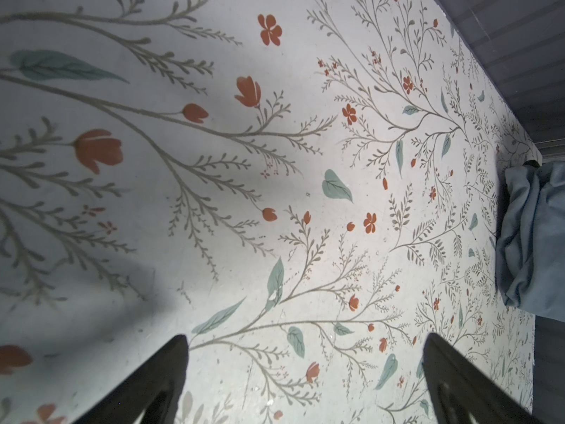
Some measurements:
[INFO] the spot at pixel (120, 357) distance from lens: 4 in
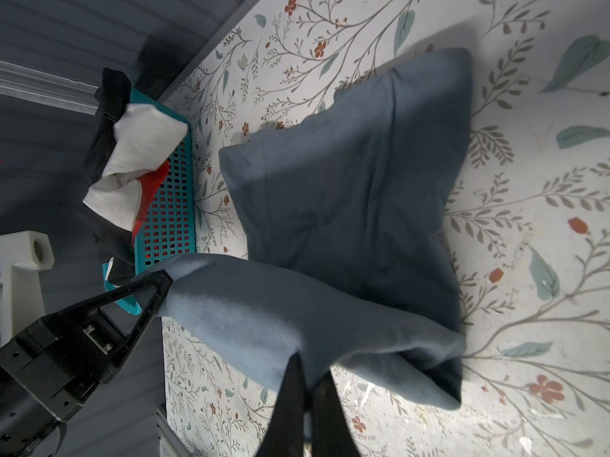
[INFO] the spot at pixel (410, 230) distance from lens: 8 in
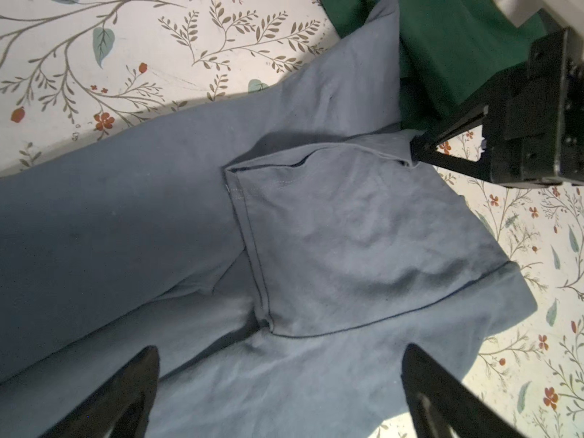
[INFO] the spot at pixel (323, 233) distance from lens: 8 in
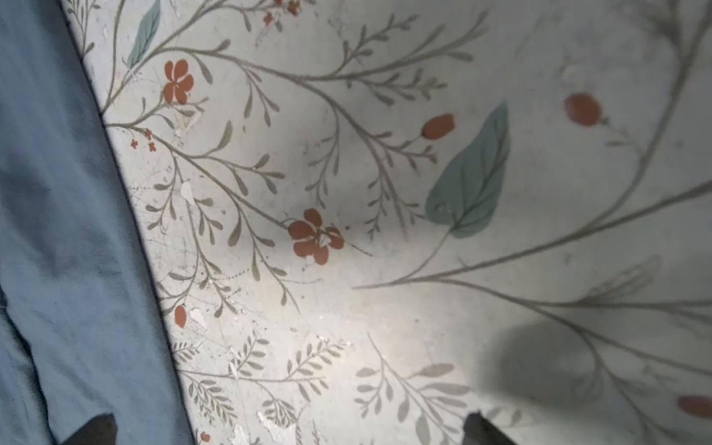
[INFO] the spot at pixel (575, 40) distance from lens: 4 in
